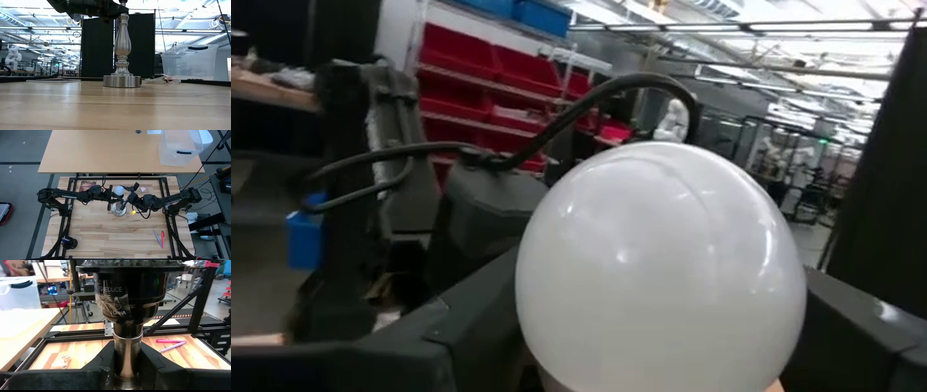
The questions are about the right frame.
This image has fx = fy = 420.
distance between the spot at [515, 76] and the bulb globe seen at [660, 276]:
3.34 metres.
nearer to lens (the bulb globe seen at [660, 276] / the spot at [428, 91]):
The bulb globe seen at [660, 276].
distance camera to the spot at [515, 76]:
3.23 metres.
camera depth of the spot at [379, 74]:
0.39 metres.
